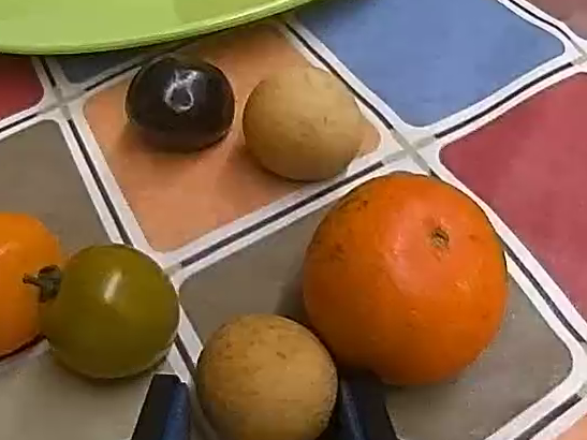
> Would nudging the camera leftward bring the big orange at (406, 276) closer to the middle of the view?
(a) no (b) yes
(a) no
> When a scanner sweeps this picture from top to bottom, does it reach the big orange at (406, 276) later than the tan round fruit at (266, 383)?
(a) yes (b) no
(b) no
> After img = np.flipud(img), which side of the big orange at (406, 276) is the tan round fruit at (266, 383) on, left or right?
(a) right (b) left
(b) left
